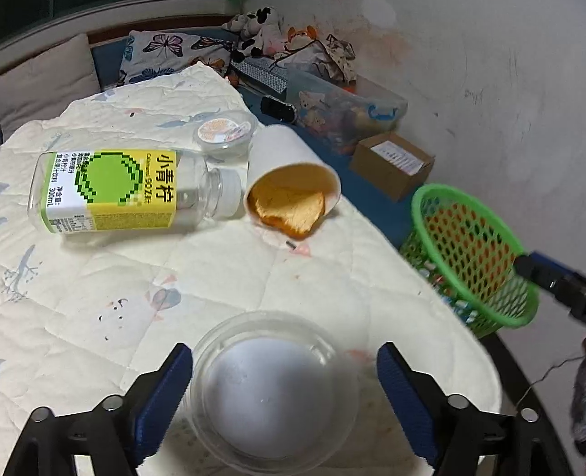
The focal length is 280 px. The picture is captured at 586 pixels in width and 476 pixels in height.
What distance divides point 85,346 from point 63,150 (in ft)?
0.980

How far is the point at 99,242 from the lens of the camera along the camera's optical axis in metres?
0.189

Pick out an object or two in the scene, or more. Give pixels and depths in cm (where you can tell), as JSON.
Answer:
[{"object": "clear lid", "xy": [272, 393]}, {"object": "basket", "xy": [472, 255], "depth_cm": 47.7}]

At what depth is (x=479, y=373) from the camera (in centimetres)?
17.3

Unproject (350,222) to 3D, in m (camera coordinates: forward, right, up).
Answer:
(0.257, 0.054, 0.015)

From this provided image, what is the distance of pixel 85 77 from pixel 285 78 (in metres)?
0.998

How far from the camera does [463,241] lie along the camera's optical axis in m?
0.483

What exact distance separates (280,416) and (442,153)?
1.038 m

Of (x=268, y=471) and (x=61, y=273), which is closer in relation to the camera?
(x=268, y=471)

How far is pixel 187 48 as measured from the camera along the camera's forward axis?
1157 mm

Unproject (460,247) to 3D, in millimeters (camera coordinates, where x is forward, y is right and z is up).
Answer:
(494, 339, -9)

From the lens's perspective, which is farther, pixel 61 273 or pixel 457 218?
pixel 457 218

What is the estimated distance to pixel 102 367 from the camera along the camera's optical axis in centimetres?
12.7

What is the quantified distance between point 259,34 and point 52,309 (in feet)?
5.330

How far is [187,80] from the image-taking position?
0.433 meters

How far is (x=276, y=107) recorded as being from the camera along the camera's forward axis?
1083 millimetres

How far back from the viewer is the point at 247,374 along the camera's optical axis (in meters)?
0.148

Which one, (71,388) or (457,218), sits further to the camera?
(457,218)
